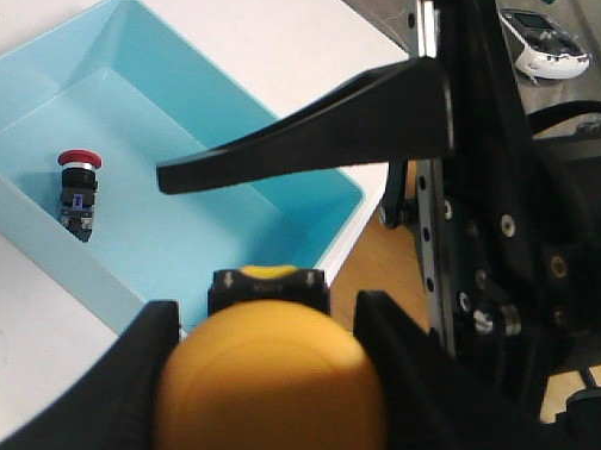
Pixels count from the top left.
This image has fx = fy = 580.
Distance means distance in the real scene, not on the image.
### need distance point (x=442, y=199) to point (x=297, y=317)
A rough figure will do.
3 inches

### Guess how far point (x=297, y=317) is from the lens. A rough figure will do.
4 inches

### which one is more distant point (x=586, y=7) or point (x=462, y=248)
Point (x=586, y=7)

